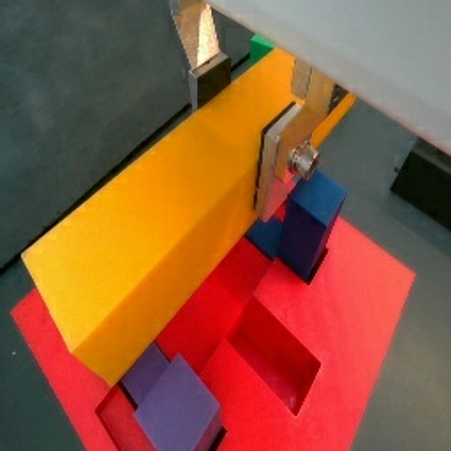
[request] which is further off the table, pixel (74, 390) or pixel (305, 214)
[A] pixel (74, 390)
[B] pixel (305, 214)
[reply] B
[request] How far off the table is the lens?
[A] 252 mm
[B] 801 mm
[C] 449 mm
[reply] A
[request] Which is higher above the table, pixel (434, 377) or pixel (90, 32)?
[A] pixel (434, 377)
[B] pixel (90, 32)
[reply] B
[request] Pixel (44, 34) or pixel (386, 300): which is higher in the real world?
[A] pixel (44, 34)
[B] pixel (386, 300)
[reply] A
